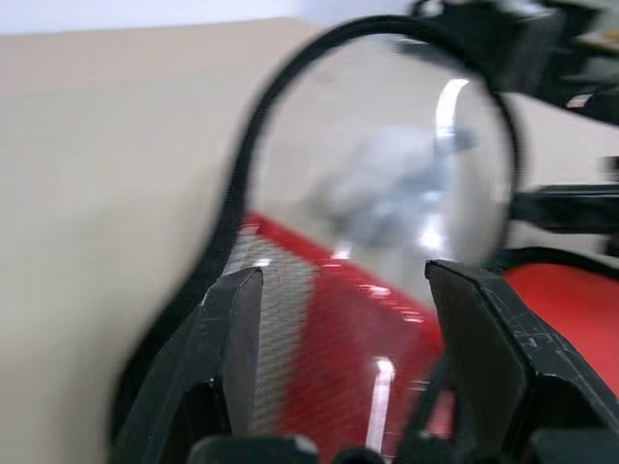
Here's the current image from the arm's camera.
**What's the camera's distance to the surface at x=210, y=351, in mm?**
I'd estimate 64mm.

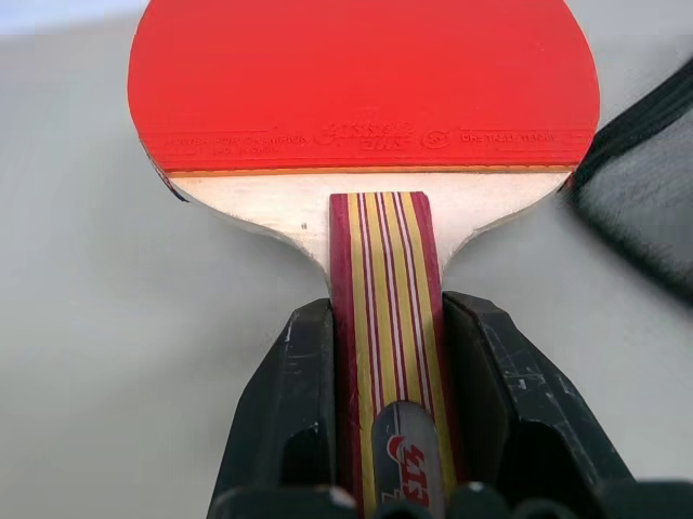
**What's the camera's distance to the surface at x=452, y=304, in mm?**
I'd estimate 90mm.

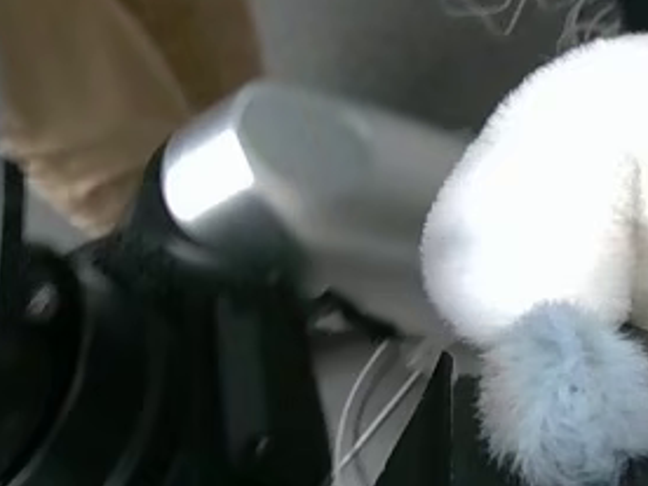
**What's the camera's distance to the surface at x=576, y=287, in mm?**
I'd estimate 86mm.

